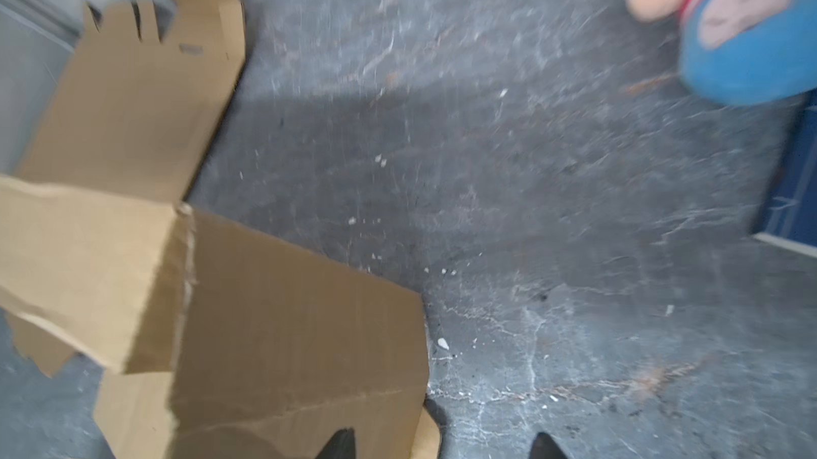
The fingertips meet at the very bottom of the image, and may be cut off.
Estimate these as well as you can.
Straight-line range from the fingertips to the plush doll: 8.2 inches.
